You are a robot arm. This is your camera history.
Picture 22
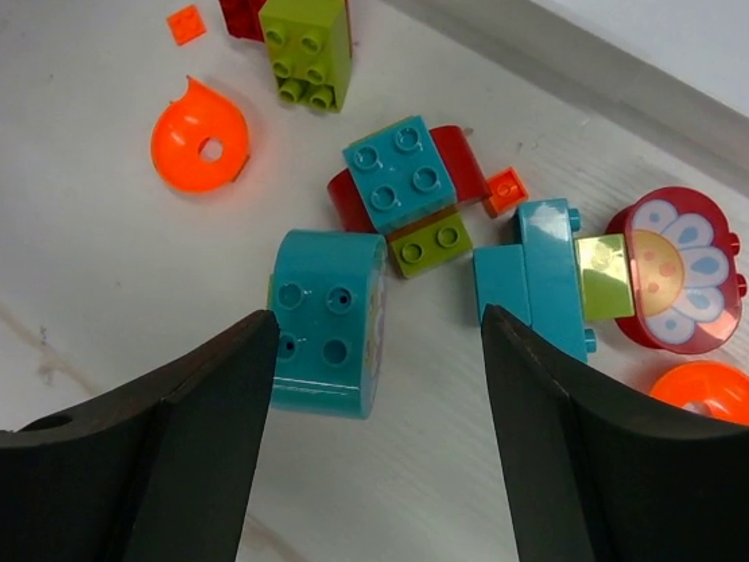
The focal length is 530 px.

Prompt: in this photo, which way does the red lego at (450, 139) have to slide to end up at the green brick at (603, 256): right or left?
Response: right

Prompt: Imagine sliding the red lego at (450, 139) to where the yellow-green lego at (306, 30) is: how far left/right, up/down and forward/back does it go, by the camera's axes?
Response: left by 0.058 m, up by 0.046 m and forward by 0.004 m

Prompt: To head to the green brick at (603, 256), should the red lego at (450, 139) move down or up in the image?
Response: down

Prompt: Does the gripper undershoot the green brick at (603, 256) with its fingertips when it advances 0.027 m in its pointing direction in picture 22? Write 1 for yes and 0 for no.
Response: 1

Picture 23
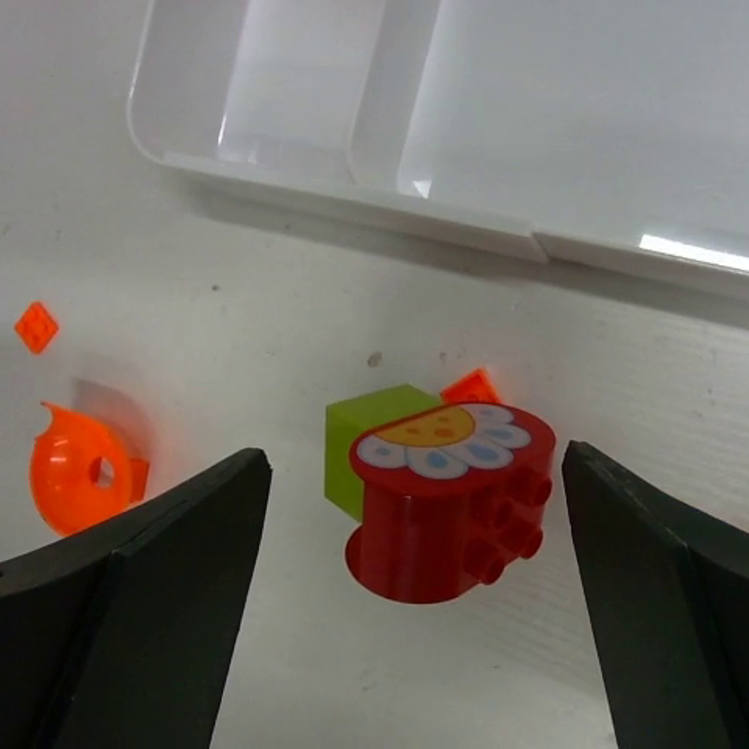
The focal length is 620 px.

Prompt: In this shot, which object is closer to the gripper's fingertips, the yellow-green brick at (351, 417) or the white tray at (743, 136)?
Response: the yellow-green brick

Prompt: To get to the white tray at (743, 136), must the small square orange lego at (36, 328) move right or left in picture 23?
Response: right

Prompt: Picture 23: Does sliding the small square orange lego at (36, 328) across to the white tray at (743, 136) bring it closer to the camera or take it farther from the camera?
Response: closer

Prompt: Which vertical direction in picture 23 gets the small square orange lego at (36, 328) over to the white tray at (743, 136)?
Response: up

